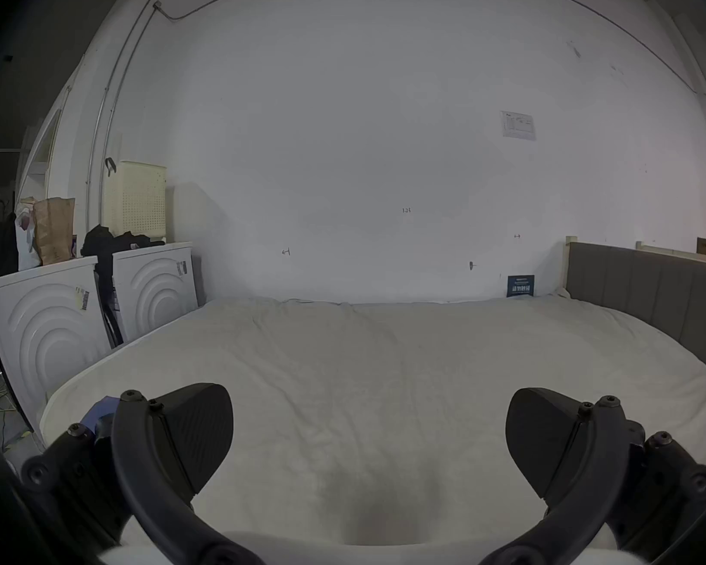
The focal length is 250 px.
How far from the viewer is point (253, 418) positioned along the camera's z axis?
16.87 inches

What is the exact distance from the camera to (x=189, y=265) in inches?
48.87

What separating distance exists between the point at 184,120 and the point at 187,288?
1.183 meters

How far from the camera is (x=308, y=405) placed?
18.67 inches

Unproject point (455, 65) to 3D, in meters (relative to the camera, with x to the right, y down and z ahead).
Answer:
(0.553, -1.209, 0.922)

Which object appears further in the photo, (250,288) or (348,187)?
(250,288)

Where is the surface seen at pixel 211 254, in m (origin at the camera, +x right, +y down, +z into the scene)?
(-0.888, -0.164, 1.375)

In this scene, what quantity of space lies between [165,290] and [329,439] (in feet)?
3.828

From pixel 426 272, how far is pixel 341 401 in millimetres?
874

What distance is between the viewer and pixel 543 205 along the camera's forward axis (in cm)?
103.2

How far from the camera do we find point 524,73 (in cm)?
85.0

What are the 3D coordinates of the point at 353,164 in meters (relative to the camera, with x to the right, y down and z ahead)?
(-0.004, -0.595, 1.146)

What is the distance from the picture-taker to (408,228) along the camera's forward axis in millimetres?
1176

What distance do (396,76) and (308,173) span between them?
73.0 centimetres

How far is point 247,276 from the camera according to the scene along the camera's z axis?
1.360 meters

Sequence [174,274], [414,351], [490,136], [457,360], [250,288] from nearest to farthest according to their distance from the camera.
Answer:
[457,360] → [414,351] → [490,136] → [174,274] → [250,288]

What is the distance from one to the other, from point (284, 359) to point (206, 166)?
1.325 metres

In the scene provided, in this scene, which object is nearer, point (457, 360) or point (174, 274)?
point (457, 360)

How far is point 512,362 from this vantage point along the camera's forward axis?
0.553 metres

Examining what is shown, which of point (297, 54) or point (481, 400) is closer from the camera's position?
point (481, 400)

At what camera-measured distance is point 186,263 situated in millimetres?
1215

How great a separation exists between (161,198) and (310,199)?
38.90 inches

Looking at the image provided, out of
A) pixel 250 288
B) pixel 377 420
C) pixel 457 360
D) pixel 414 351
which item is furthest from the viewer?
pixel 250 288
